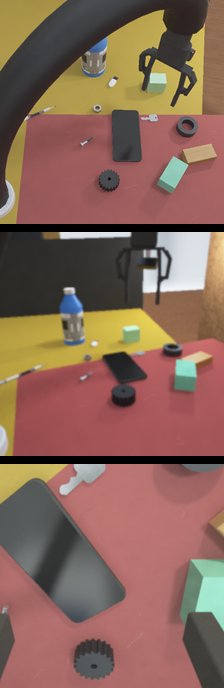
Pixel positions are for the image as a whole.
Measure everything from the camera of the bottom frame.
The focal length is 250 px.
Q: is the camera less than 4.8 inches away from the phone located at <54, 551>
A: no
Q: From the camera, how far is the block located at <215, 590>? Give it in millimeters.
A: Around 229 millimeters.
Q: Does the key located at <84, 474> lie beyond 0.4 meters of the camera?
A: no
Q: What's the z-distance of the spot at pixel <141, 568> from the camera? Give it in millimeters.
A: 254 millimeters or so.
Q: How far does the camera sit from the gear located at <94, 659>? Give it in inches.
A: Maybe 11.3 inches.
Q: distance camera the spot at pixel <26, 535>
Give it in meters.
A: Estimated at 0.223 meters.
